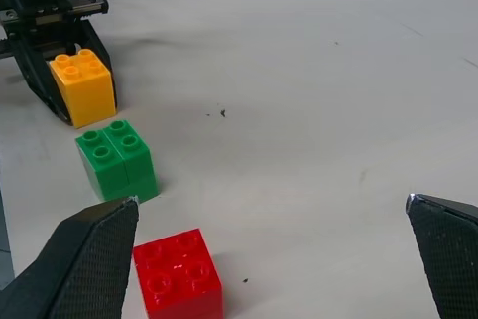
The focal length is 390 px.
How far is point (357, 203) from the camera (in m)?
0.22
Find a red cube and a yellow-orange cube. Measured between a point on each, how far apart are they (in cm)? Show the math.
Red cube: pixel (178, 277), depth ≈ 15.6 cm
Yellow-orange cube: pixel (83, 79), depth ≈ 25.1 cm
Difference in the image plane ≈ 12.5 cm
Depth difference = 25.1 - 15.6 = 9.5 cm
Distance = sqrt(difference in the image plane^2 + depth difference^2) = sqrt(12.5^2 + 9.5^2) = 15.7 cm
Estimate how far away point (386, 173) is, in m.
0.24
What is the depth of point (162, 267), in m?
0.16
